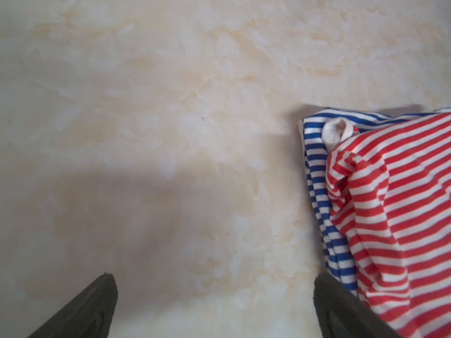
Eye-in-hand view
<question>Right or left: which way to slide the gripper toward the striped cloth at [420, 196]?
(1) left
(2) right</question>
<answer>(2)</answer>
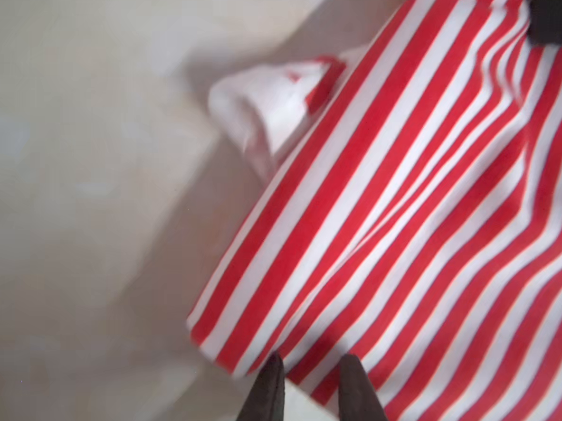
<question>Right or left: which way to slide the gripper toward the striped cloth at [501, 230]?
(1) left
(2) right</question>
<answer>(2)</answer>
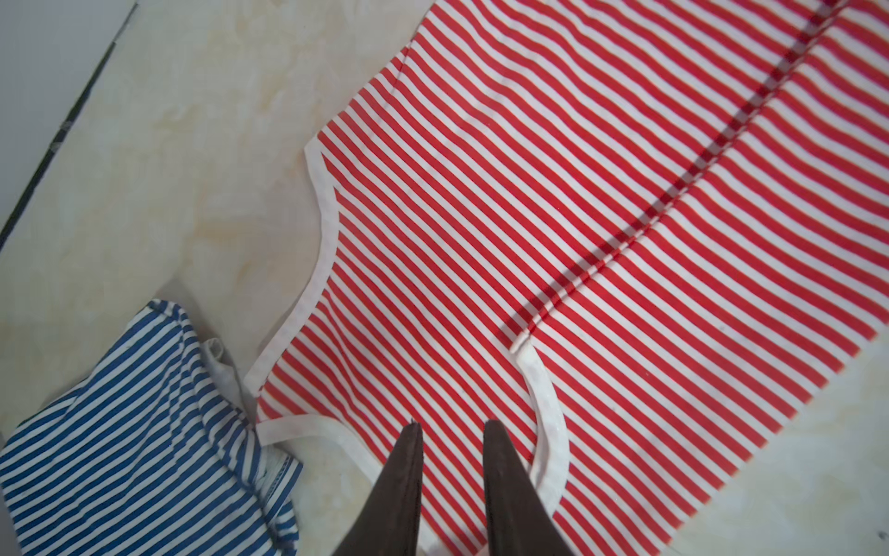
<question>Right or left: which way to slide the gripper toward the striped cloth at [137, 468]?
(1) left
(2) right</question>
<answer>(1)</answer>
